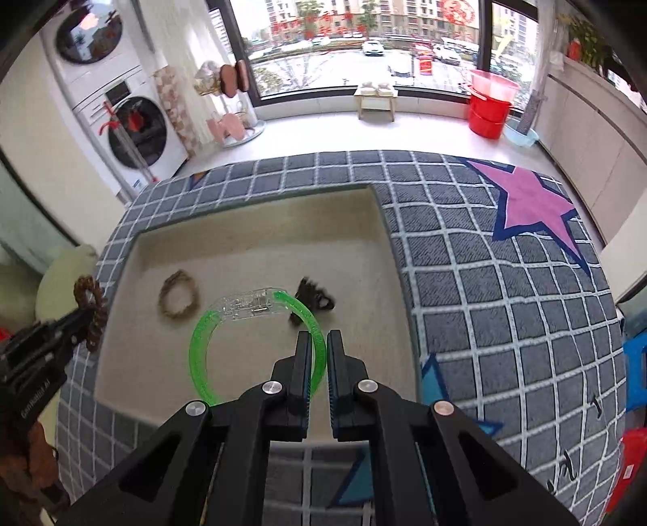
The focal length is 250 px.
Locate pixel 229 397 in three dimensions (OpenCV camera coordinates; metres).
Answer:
(-0.068, 0.095, 0.170)

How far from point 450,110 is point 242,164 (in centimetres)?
181.0

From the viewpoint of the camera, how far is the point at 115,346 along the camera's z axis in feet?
0.653

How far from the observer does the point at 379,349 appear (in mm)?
174

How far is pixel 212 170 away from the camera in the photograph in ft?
1.126

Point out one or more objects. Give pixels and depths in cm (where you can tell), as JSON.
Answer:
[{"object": "rope ring", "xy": [179, 298]}, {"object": "tray", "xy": [251, 242], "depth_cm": 24.7}, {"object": "clip", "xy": [313, 298], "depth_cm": 19.0}, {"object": "spiral tie", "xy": [96, 325]}]

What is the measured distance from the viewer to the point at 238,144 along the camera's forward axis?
4.925 feet

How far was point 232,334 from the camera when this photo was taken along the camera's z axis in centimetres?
19.7

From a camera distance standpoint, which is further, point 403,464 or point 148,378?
point 148,378

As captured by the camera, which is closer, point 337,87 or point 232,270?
point 232,270

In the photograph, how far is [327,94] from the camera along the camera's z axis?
4.779ft

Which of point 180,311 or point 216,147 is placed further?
point 216,147

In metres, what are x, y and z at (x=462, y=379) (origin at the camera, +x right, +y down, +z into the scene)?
(0.109, 0.077, 0.152)

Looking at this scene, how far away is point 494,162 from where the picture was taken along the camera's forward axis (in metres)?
0.266

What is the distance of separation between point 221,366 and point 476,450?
0.187 meters

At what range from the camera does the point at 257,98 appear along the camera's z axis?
1533 millimetres

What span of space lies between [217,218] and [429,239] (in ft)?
0.706

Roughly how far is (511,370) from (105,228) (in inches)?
48.47
